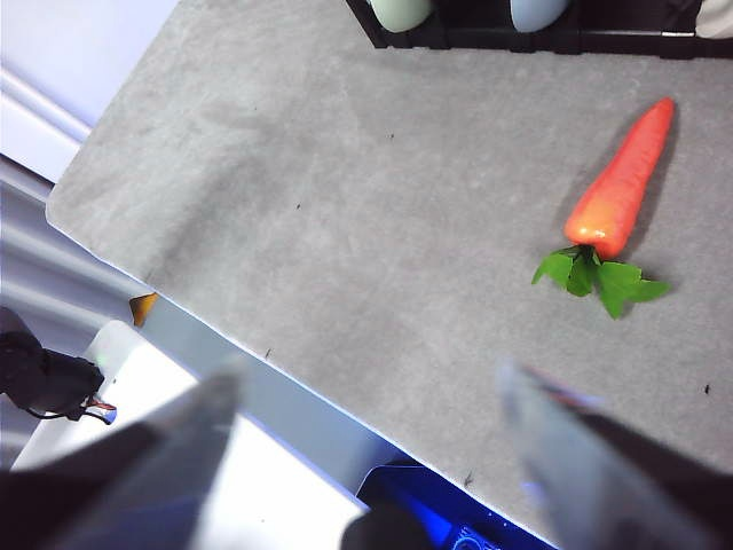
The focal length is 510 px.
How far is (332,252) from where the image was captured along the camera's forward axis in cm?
49.9

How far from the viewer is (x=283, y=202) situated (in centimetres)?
55.7

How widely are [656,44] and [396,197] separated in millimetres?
243

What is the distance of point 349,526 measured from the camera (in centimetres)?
38.6

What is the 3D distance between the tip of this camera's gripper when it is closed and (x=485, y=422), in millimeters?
267

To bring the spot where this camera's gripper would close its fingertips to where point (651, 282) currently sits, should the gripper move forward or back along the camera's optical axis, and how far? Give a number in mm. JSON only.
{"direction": "forward", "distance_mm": 200}

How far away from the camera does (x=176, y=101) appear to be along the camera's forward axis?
0.737m

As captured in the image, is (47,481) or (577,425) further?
(577,425)

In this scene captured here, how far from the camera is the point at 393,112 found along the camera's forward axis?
1.741ft

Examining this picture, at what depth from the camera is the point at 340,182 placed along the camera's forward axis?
528 millimetres

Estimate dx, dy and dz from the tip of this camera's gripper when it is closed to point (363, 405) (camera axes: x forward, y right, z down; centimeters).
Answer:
(28.9, -1.0, 8.2)

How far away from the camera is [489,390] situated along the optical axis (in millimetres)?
382

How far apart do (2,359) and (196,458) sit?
17.45 inches

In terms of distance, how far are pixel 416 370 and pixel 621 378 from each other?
148mm

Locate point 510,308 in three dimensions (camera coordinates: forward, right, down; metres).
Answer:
(0.398, 0.104, 0.027)

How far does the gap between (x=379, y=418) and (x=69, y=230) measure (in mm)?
578

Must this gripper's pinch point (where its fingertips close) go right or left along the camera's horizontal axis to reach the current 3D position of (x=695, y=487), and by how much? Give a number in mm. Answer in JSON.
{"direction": "right", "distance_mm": 43}

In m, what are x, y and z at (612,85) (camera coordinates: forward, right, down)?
(0.430, 0.196, -0.156)

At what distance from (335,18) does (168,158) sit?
282mm

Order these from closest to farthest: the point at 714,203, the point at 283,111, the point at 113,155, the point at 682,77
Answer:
the point at 714,203
the point at 682,77
the point at 283,111
the point at 113,155

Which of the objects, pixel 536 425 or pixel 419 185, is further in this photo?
pixel 419 185

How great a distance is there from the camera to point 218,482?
0.454 metres

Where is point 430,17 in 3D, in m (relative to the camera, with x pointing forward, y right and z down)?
(0.507, 0.053, -0.250)

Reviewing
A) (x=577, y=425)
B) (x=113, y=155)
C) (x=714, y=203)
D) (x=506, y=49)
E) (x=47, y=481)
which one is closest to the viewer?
(x=47, y=481)

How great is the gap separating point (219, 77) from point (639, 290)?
60.3cm

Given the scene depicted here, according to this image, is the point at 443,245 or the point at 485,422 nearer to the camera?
the point at 485,422

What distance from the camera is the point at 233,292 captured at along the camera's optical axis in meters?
0.541
